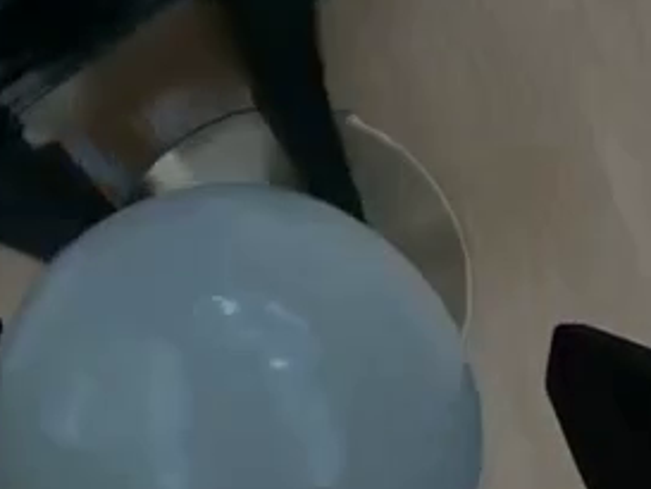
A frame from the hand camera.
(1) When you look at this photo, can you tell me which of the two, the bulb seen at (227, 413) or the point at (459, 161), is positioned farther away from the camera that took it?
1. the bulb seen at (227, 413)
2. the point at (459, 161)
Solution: 2
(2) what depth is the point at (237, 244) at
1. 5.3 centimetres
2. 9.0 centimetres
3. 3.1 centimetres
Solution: 2
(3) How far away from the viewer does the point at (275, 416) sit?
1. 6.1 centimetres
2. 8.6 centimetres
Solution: 2
